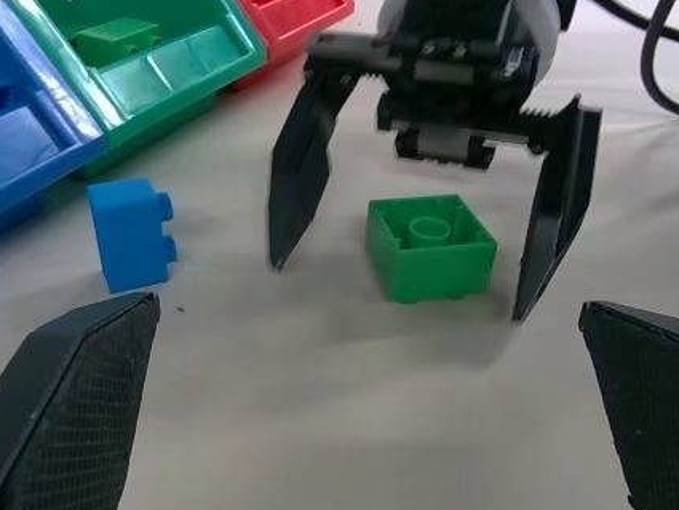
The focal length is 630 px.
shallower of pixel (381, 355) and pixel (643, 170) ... pixel (381, 355)
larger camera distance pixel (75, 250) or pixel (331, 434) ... pixel (75, 250)
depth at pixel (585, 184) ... 19.1 cm
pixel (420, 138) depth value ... 22.3 cm
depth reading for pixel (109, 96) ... 23.0 cm
